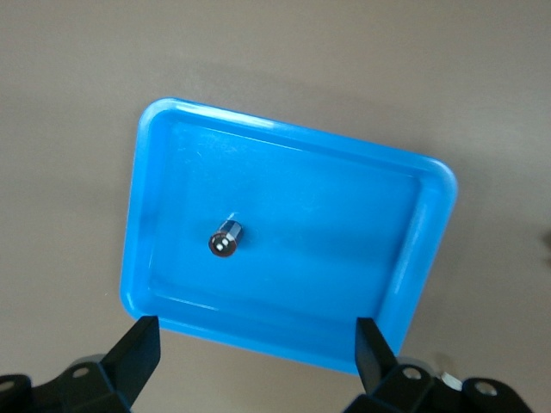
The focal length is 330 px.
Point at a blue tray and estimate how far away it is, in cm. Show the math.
Location: (326, 224)
Opposite edges: (129, 204), (427, 274)
Size in the image = √((427 - 129)² + (274 - 204)²) = 306 px
Actual size ≈ 33.4 cm
Depth = focal length × actual size / size in the image = 330 × 33.4 / 306 = 36.0 cm
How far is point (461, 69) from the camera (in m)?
0.337
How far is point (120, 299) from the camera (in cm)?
39.1
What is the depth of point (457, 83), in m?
0.341
